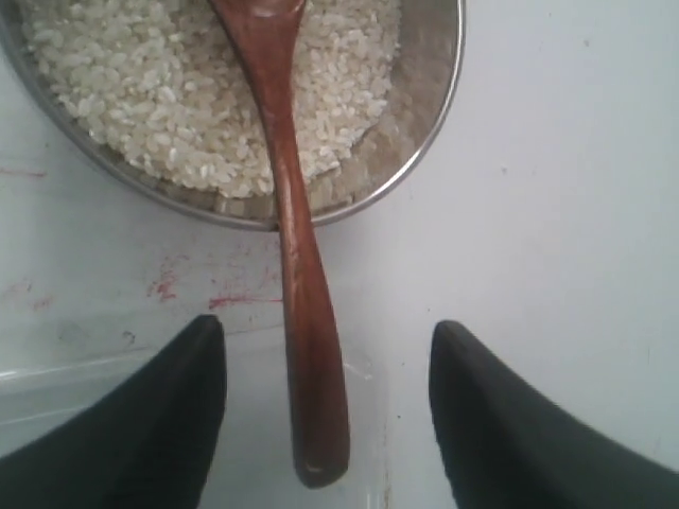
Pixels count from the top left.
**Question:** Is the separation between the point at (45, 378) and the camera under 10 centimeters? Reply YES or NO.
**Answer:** NO

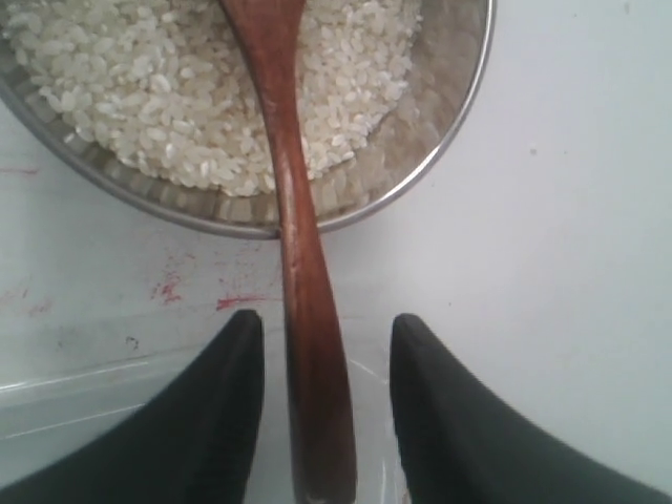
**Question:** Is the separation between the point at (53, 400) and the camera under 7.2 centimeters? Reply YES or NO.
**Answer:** NO

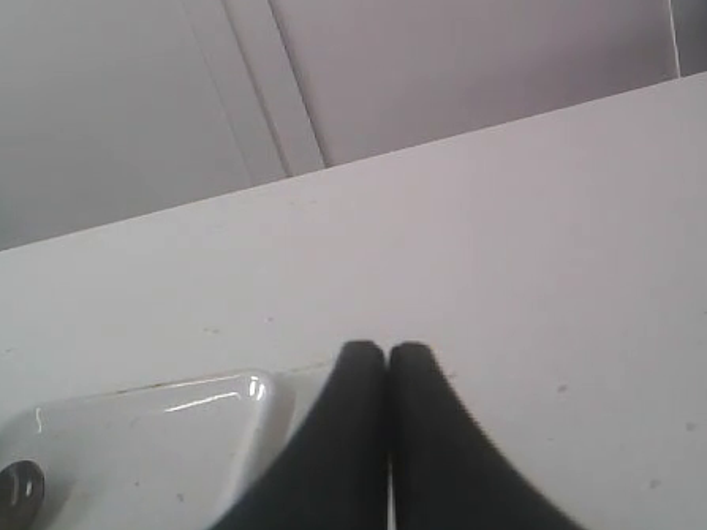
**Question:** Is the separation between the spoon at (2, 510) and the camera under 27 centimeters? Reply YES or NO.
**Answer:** NO

